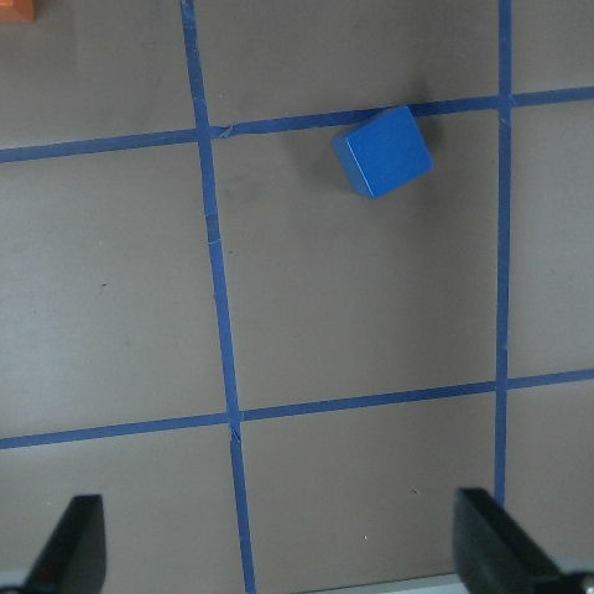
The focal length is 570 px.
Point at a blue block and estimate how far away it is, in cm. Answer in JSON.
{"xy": [383, 155], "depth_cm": 40.4}
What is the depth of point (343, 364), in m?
0.50
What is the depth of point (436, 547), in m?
0.55
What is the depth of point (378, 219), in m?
0.47
